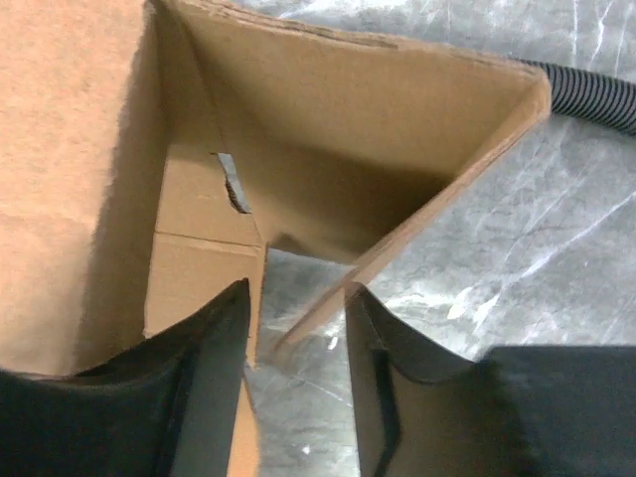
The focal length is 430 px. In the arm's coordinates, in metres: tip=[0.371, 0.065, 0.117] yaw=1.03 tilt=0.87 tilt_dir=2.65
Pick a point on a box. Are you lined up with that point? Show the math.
Box: at (48, 272)
Where the gripper would land if lowered vertically: (315, 267)
Gap right in the picture ≈ -0.049 m
Gap up in the picture ≈ 0.011 m
Picture right, in the arm's axes = (cos(yaw), sin(yaw)) = (cos(1.03), sin(1.03)) = (0.515, 0.857)
Picture up, in the arm's axes = (-sin(yaw), cos(yaw)) = (-0.857, 0.515)
Move = gap right * picture right + gap up * picture up = -0.049 * (0.515, 0.857) + 0.011 * (-0.857, 0.515) = (-0.035, -0.036) m
New position = tip + move = (0.371, 0.065) + (-0.035, -0.036) = (0.336, 0.029) m
Length of the move = sqrt((-0.035)^2 + (-0.036)^2) = 0.050 m
Lined up (within 0.02 m)? 0.050 >= 0.02, so no
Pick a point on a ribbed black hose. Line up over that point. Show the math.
Ribbed black hose: at (595, 98)
Where the gripper would land if lowered vertically: (315, 267)
Gap right in the picture ≈ 0.151 m
Gap up in the picture ≈ 0.093 m
Picture right, in the arm's axes = (cos(yaw), sin(yaw)) = (cos(1.03), sin(1.03)) = (0.515, 0.857)
Picture up, in the arm's axes = (-sin(yaw), cos(yaw)) = (-0.857, 0.515)
Move = gap right * picture right + gap up * picture up = 0.151 * (0.515, 0.857) + 0.093 * (-0.857, 0.515) = (-0.002, 0.177) m
New position = tip + move = (0.371, 0.065) + (-0.002, 0.177) = (0.369, 0.242) m
Length of the move = sqrt((-0.002)^2 + 0.177^2) = 0.177 m
Already lined up (within 0.02 m)? 0.177 >= 0.02, so no
